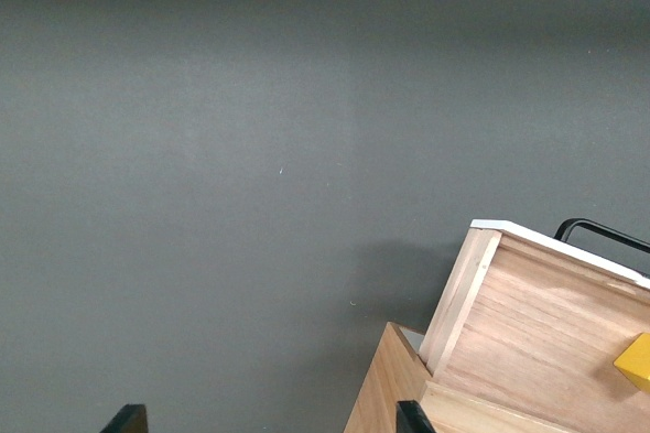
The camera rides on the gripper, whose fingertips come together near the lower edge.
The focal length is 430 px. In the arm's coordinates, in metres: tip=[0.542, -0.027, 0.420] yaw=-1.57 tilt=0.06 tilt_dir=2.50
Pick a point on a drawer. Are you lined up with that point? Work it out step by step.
Drawer: pixel (540, 329)
Going straight down, the gripper lands at: (305, 270)
Offset right in the picture: about 0.270 m
Offset up in the picture: about -0.056 m
Picture right, in the arm's axes = (cos(yaw), sin(yaw)) = (cos(-1.57), sin(-1.57)) = (0.001, -1.000)
Picture up, in the arm's axes = (-sin(yaw), cos(yaw)) = (1.000, 0.001)
Move = offset right * picture right + offset up * picture up = 0.270 * (0.001, -1.000) + (-0.056) * (1.000, 0.001) = (-0.056, -0.270) m
New position = tip + move = (0.542, -0.027) + (-0.056, -0.270) = (0.486, -0.297) m
Length of the move = sqrt((-0.056)^2 + (-0.270)^2) = 0.276 m
Lined up (within 0.02 m)? 0.276 >= 0.02, so no
